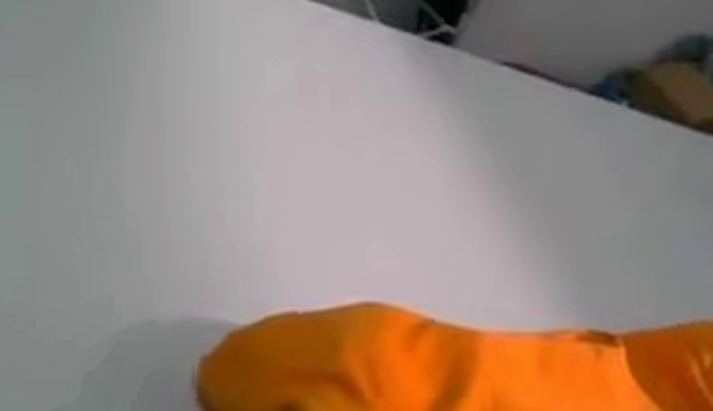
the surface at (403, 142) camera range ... 18.5in
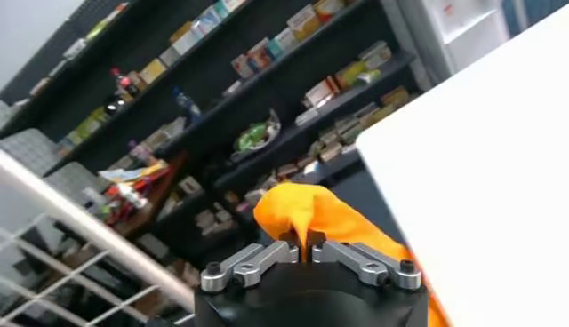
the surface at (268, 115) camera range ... 74.6in
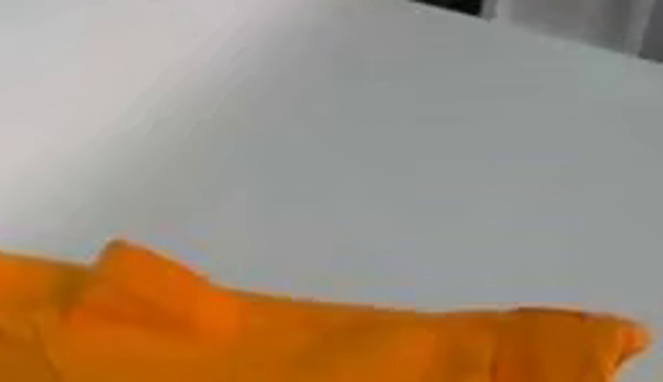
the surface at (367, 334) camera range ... 12.6in
